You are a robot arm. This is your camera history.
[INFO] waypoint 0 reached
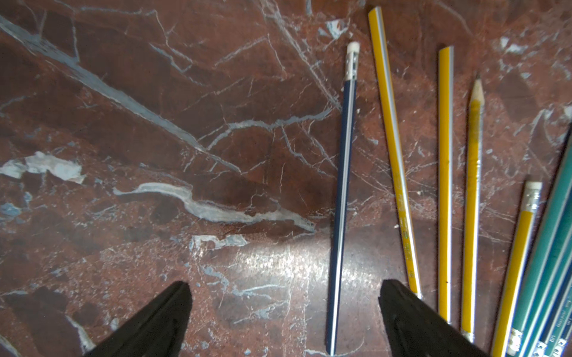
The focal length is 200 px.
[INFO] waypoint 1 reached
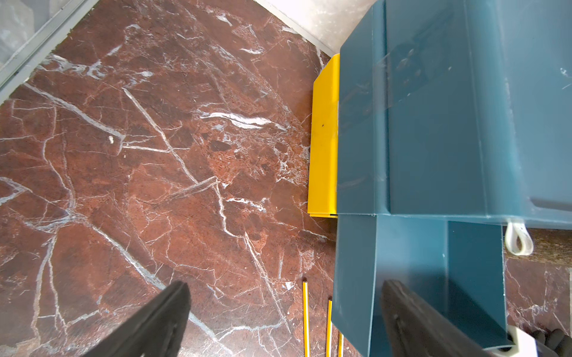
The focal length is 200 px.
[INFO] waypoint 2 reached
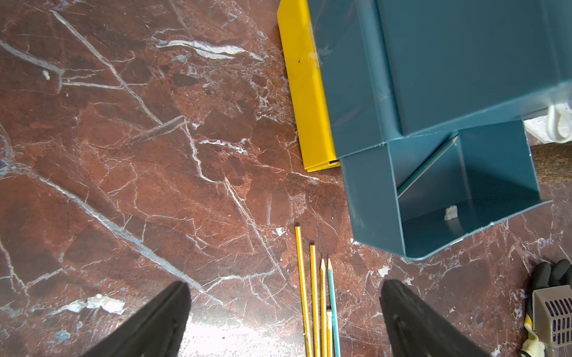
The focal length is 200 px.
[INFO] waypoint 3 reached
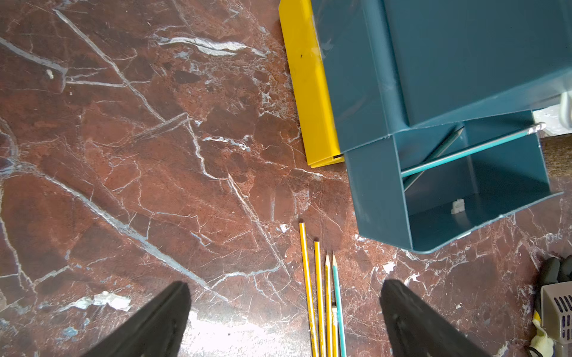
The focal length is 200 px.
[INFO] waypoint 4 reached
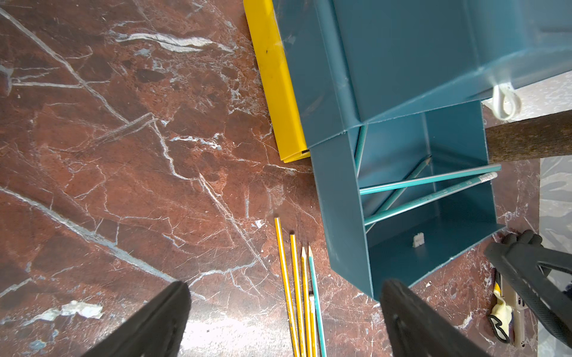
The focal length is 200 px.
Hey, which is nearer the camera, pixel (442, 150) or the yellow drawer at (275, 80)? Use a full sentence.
For pixel (442, 150) versus the yellow drawer at (275, 80), closer to the camera is the yellow drawer at (275, 80).

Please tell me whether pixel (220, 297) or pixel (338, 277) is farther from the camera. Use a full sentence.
Of the two, pixel (220, 297) and pixel (338, 277), the farther is pixel (338, 277).

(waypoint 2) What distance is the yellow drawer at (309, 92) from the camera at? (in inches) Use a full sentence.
The yellow drawer at (309, 92) appears at a camera distance of 8.5 inches.

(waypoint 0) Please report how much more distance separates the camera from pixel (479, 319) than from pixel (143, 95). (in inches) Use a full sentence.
The depth of pixel (479, 319) exceeds that of pixel (143, 95) by 1.3 inches.

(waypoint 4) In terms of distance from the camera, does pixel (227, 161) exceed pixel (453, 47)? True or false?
True

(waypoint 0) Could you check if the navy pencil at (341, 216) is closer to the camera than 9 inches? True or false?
True

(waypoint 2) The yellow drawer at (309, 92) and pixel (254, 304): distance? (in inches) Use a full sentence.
The yellow drawer at (309, 92) and pixel (254, 304) sit about 9.3 inches from each other.

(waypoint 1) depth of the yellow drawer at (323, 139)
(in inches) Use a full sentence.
The scene depth at the yellow drawer at (323, 139) is 10.6 inches.

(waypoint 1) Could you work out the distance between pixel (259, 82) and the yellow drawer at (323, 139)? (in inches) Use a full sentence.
In the real scene, pixel (259, 82) and the yellow drawer at (323, 139) are separated by 5.4 inches, point to point.

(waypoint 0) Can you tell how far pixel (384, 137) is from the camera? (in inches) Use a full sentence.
The camera sees pixel (384, 137) at a depth of 5.1 inches.

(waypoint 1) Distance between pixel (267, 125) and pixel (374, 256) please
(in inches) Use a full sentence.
Going straight from pixel (267, 125) to pixel (374, 256) covers 8.6 inches.

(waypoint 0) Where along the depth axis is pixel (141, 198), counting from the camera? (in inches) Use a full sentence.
Pixel (141, 198) lies at roughly 4.9 inches from the camera.

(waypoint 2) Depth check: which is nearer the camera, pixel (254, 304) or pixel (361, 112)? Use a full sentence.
Comparing how far pixel (254, 304) and pixel (361, 112) are from the camera, the nearer is pixel (361, 112).

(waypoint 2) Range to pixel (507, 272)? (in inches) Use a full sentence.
The range from the camera to pixel (507, 272) is 15.5 inches.

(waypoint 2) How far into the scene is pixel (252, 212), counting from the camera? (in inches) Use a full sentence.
Pixel (252, 212) is at a depth of 9.7 inches.

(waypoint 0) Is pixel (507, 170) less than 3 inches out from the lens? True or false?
False

